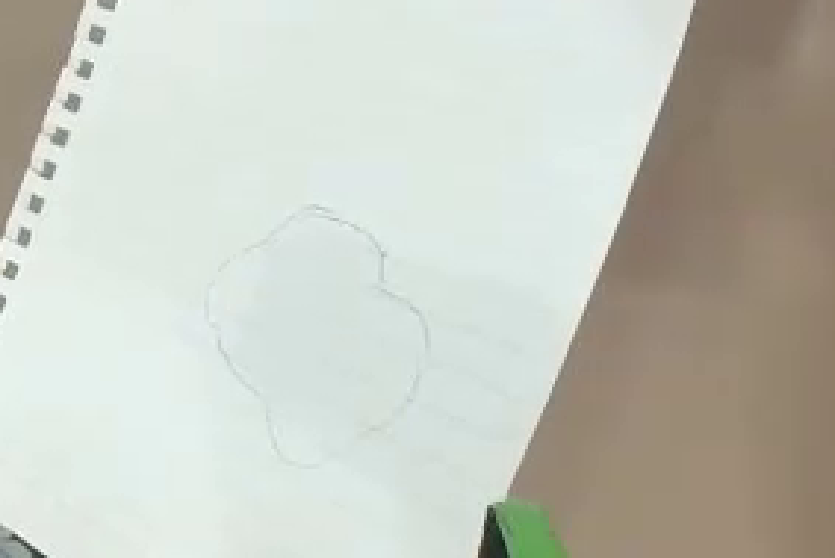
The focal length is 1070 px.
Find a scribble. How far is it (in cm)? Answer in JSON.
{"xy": [308, 323], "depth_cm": 21.2}
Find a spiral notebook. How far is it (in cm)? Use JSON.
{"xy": [355, 110], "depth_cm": 21.4}
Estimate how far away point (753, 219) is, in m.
0.340
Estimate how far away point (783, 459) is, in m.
0.354
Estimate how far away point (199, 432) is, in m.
0.217
